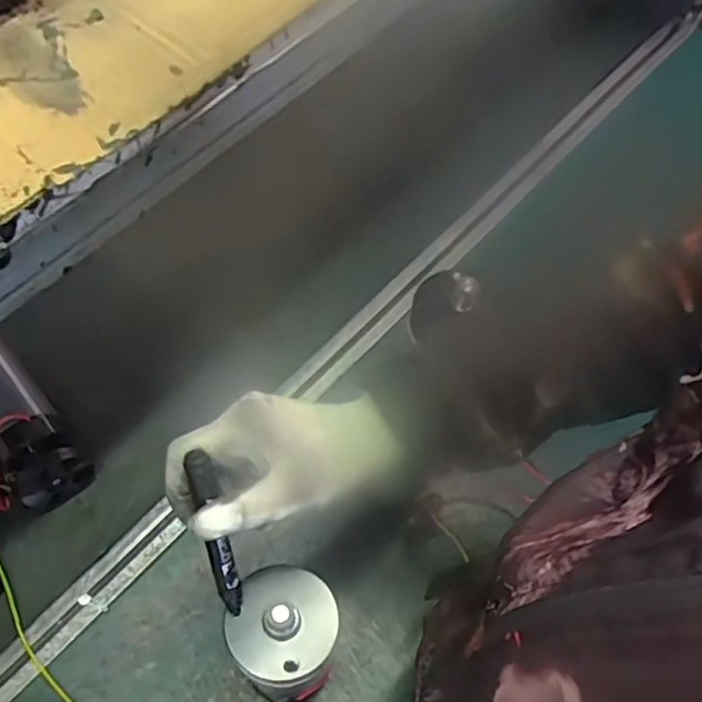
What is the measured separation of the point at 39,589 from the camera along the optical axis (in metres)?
0.634

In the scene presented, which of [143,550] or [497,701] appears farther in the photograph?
[143,550]

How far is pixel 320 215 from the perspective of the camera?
43.74 inches

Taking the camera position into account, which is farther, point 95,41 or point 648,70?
point 648,70

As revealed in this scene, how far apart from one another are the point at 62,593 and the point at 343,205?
2.399 ft

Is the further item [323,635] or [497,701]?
[323,635]

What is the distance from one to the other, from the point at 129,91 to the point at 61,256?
0.098 meters

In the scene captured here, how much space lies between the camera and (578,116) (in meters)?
1.027

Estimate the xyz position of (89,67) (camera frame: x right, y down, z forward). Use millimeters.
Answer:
(-148, -153, 412)

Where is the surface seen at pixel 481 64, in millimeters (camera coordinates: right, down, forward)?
(217, -455, 1224)

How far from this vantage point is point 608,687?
0.220m

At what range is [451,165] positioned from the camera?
1.297m

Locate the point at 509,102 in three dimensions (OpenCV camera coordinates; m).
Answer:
(0.285, -0.427, 1.319)

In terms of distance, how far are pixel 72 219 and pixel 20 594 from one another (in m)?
0.429

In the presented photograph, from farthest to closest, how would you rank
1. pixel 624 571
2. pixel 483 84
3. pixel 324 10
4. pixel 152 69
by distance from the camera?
pixel 483 84 → pixel 324 10 → pixel 152 69 → pixel 624 571

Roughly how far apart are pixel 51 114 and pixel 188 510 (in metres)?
0.230

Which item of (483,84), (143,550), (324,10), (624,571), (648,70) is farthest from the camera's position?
(483,84)

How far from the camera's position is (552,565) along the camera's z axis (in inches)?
10.78

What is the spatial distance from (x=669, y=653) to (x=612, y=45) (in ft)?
4.647

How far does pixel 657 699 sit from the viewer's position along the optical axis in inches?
8.19

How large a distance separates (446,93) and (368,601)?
885 millimetres

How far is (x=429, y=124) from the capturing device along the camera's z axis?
1.218m

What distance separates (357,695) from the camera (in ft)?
1.953
